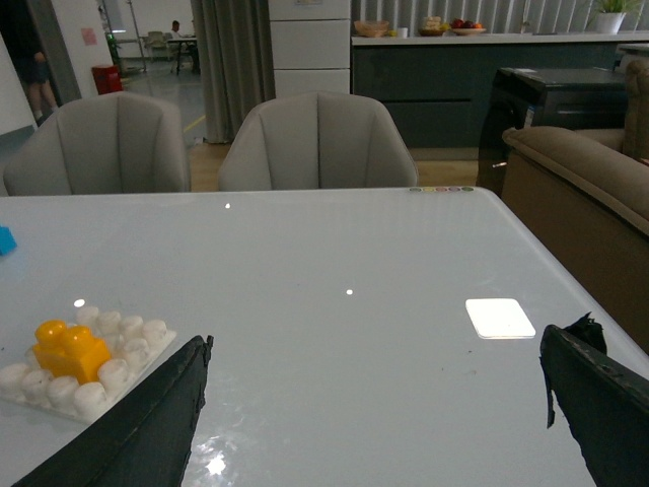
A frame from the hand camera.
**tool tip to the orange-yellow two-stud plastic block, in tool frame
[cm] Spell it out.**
twenty-five centimetres to the left / twenty centimetres down / twenty centimetres forward

